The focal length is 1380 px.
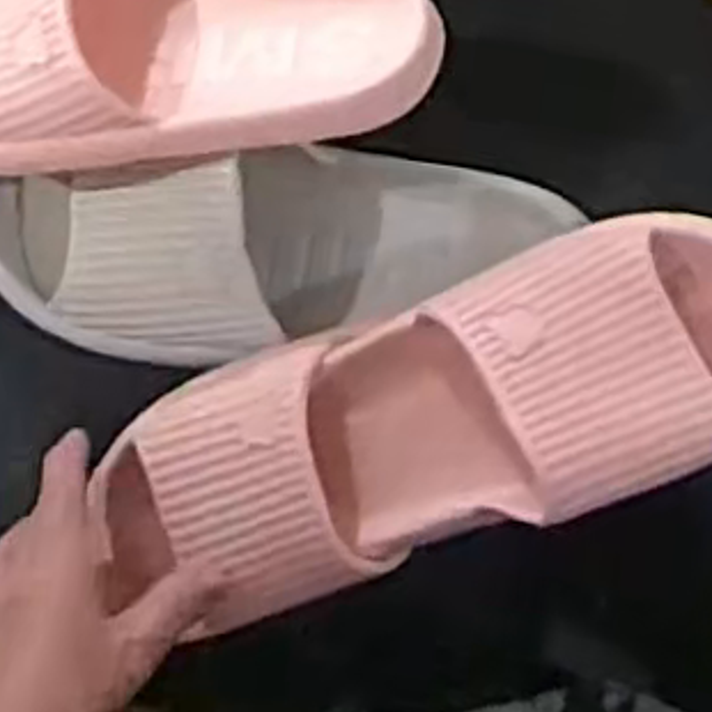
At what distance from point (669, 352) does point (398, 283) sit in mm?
159

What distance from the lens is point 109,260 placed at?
627 mm

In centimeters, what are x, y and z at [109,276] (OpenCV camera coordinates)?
(-11.1, -3.6, 63.2)

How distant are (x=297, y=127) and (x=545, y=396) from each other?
16.2 centimetres

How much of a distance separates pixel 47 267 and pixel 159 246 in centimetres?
7.9

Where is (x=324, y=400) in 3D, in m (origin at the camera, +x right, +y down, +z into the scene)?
(-0.013, 0.018, 0.597)

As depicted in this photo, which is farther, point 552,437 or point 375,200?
point 375,200

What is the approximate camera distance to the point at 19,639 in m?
0.547

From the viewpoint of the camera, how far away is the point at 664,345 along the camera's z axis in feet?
1.755

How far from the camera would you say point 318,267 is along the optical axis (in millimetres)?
659

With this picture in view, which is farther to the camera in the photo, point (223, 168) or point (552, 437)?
point (223, 168)

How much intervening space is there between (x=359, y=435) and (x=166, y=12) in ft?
0.680

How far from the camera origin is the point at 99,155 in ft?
1.933

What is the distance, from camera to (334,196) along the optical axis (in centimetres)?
65.1

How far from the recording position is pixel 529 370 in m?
0.532

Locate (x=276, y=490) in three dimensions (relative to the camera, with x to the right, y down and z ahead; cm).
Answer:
(-3.2, 5.4, 57.8)

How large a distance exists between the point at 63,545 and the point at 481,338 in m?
0.185

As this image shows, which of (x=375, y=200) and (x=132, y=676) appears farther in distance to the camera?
(x=375, y=200)

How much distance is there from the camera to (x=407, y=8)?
1.895 feet

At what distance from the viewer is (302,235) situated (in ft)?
2.157

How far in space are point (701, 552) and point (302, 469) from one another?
6.59 inches
